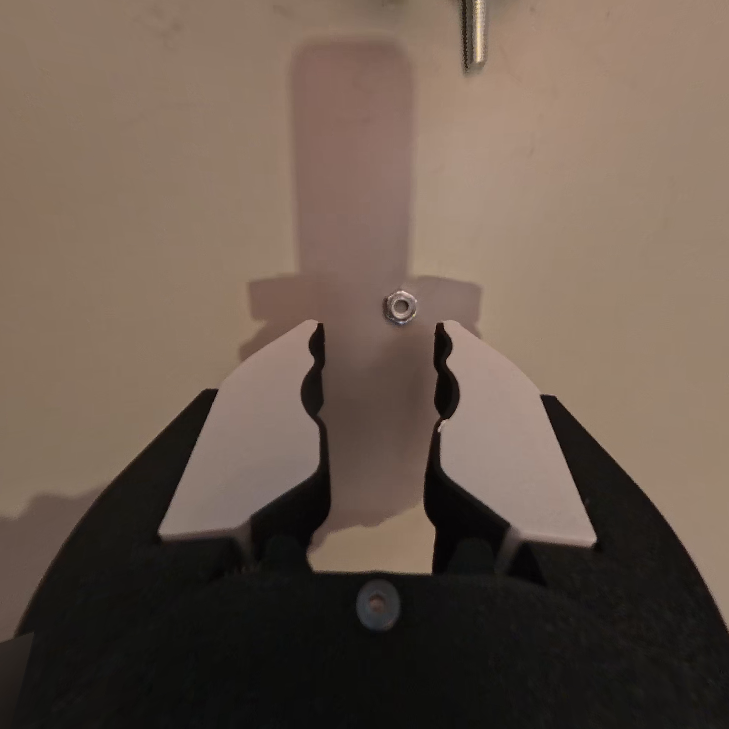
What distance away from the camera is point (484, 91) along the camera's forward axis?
13.9 centimetres

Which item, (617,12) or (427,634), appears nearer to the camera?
(427,634)

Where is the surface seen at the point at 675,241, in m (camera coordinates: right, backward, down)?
(0.137, -0.152, -0.054)

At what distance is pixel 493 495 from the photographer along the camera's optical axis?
68mm

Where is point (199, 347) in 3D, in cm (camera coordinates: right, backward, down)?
(-7.7, -17.7, -0.9)

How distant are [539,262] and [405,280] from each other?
0.060m

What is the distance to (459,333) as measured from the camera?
0.381 ft

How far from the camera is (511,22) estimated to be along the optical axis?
13.1 centimetres

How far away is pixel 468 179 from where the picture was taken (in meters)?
0.149

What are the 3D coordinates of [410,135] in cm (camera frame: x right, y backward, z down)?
(1.9, -14.5, -9.3)

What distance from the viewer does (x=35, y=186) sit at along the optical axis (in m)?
0.157

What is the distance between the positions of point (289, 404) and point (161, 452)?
28mm

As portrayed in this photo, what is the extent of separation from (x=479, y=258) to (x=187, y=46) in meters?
0.141

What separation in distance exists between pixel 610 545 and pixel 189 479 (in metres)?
0.075

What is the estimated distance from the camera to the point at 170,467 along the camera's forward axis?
0.245 ft

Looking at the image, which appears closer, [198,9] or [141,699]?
[141,699]

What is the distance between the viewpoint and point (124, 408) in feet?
0.617

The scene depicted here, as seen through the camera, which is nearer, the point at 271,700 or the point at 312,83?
the point at 271,700

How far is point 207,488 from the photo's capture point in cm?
7.1

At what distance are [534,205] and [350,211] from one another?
0.079 metres

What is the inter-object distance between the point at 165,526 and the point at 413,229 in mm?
137
